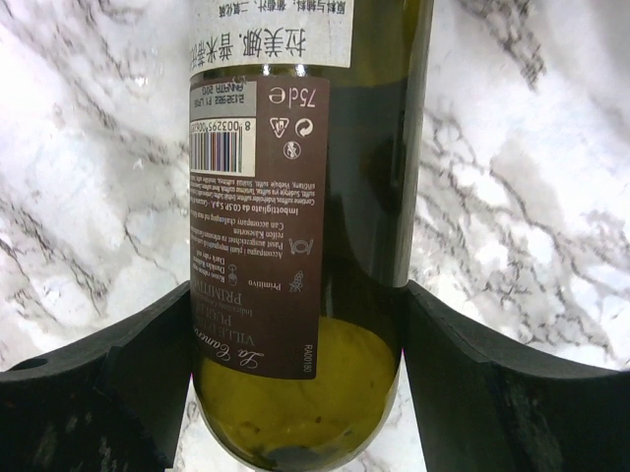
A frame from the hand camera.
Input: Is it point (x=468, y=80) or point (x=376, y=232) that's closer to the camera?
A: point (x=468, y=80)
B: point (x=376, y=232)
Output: B
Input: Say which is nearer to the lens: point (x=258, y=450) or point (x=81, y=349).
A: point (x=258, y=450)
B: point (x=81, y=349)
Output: B
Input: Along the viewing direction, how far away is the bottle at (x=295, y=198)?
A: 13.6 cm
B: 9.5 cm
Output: B
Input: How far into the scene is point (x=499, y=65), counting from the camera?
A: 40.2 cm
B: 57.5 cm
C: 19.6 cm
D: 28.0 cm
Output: C
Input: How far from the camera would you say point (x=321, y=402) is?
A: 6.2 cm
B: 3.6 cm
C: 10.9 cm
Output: C
